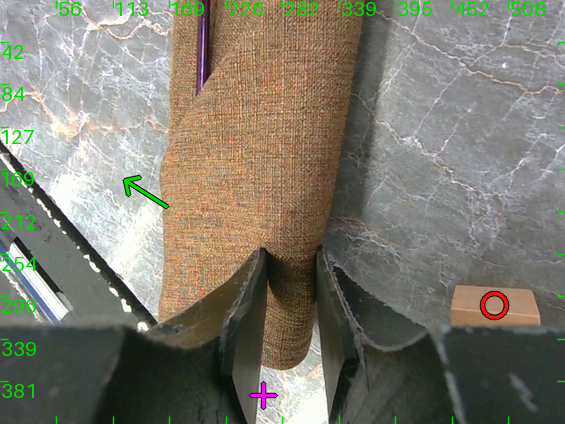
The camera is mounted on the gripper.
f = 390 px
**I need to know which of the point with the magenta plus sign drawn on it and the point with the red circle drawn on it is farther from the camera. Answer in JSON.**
{"estimate": "point with the magenta plus sign drawn on it"}

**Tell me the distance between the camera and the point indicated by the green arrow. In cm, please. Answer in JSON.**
{"estimate_cm": 21.8}

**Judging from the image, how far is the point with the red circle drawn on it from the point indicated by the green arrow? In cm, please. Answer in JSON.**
{"estimate_cm": 19.0}

